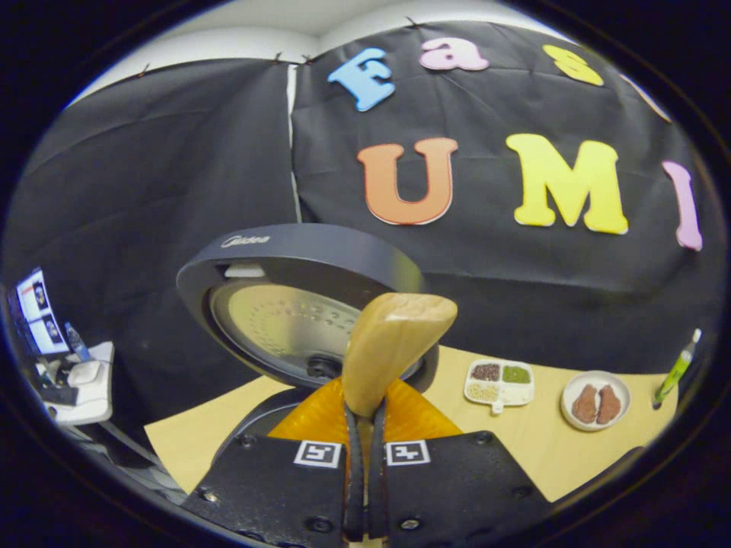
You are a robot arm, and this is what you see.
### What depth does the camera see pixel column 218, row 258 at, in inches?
about 4.7in

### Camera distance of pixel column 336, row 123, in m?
about 0.673m

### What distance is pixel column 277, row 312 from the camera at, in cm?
about 17.8cm

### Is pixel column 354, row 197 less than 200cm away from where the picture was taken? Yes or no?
yes

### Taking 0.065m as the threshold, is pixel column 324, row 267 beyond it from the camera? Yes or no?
yes

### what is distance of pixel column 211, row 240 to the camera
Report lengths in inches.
about 36.3in

